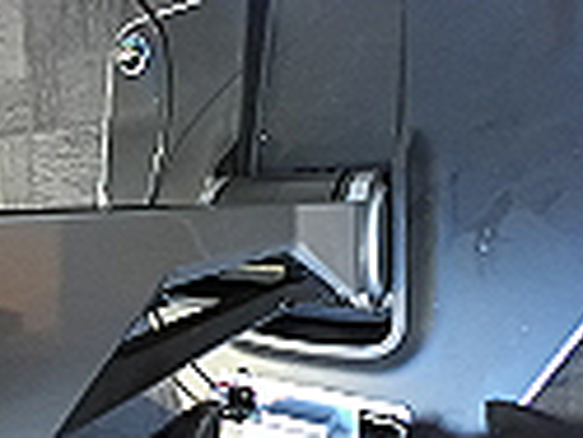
From the camera's viewpoint, the closer of the spot at (342, 272) and the spot at (300, 109) is the spot at (342, 272).
Comparing the spot at (300, 258) with the spot at (543, 235), the object at greater depth is the spot at (543, 235).
The distance of the spot at (580, 179) from the spot at (300, 258) is about 10.0 inches.
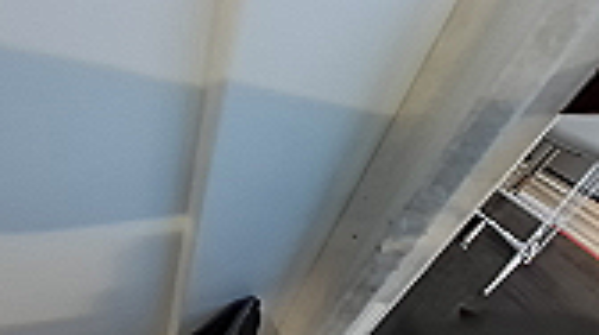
From the camera's viewpoint, the closer of the spot at (500, 251) and the spot at (493, 294) is the spot at (493, 294).
Comparing the spot at (561, 240) with the spot at (447, 261), the object at greater depth is the spot at (561, 240).
The distance of the spot at (475, 276) from the spot at (447, 261) is about 5.8 inches.
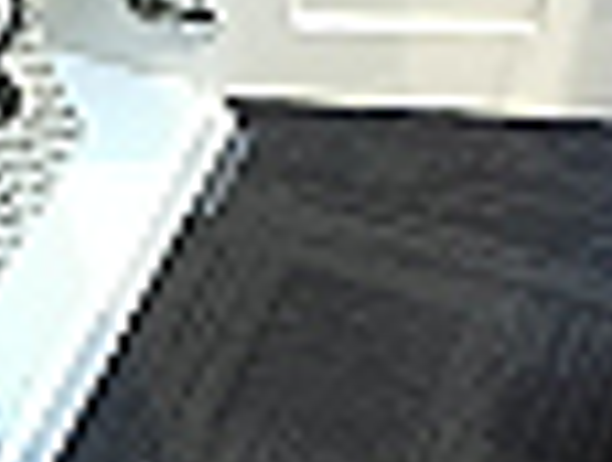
From the camera's viewpoint, the closer of the spot at (209, 155) and the spot at (370, 5) is the spot at (370, 5).
The distance of the spot at (542, 456) from the spot at (230, 59) is about 17.6 inches.
